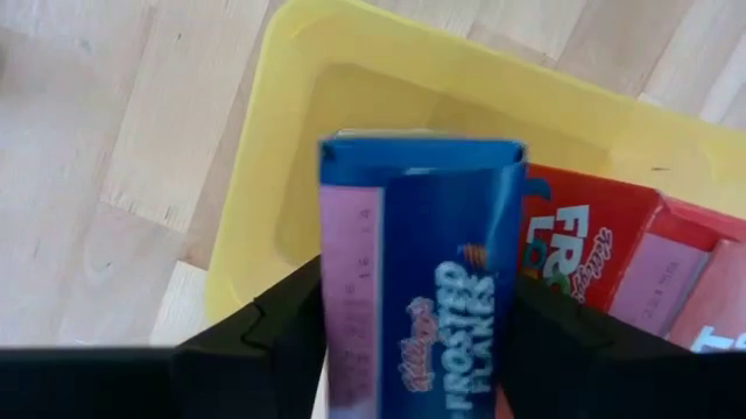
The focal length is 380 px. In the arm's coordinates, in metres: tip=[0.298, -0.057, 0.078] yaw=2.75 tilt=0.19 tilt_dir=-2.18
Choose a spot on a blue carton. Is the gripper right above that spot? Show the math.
Blue carton: at (421, 268)
Where the gripper would land: (407, 272)
Offset right in the image ≈ -0.003 m
Offset up in the image ≈ 0.014 m
Image right, in the arm's axes = (cos(yaw), sin(yaw)) = (cos(2.75), sin(2.75)) = (-0.924, 0.382)
Image up, in the arm's axes = (-sin(yaw), cos(yaw)) = (-0.382, -0.924)
Move = offset right · image right + offset up · image up = -0.003 · (-0.924, 0.382) + 0.014 · (-0.382, -0.924) = (-0.003, -0.014) m
Target = tip + move = (0.298, -0.057) + (-0.003, -0.014) = (0.295, -0.071) m
Length of the move = √((-0.003)² + (-0.014)²) = 0.014 m
Lined up (within 0.02 m)? 0.014 < 0.02, so yes
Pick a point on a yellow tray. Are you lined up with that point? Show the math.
Yellow tray: at (349, 105)
Where the gripper would land: (407, 272)
Offset right in the image ≈ -0.018 m
Offset up in the image ≈ 0.056 m
Image right, in the arm's axes = (cos(yaw), sin(yaw)) = (cos(2.75), sin(2.75)) = (-0.924, 0.382)
Image up, in the arm's axes = (-sin(yaw), cos(yaw)) = (-0.382, -0.924)
Move = offset right · image right + offset up · image up = -0.018 · (-0.924, 0.382) + 0.056 · (-0.382, -0.924) = (-0.005, -0.059) m
Target = tip + move = (0.298, -0.057) + (-0.005, -0.059) = (0.293, -0.116) m
Length of the move = √((-0.005)² + (-0.059)²) = 0.059 m
Lined up (within 0.02 m)? 0.059 ≥ 0.02, so no
